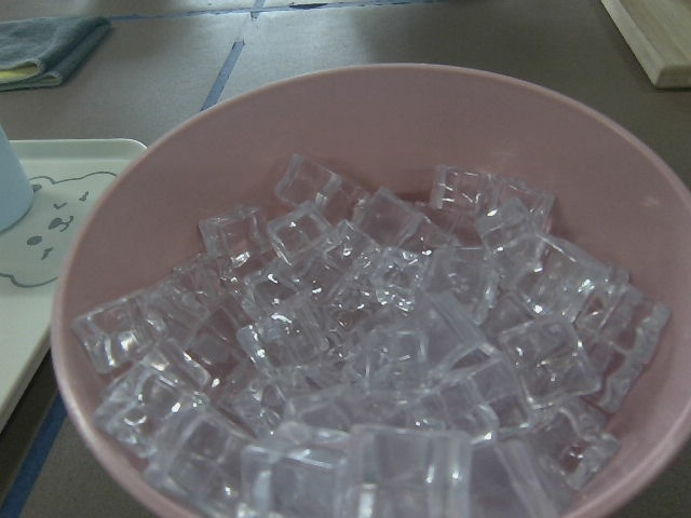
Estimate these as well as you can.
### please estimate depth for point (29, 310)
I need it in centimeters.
about 27.5 centimeters

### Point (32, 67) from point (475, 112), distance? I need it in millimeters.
about 428 millimeters

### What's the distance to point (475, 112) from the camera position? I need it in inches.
about 8.7 inches

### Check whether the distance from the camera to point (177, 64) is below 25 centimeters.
no

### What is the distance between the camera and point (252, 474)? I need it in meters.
about 0.124 meters

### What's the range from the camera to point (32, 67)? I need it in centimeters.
about 45.4 centimeters

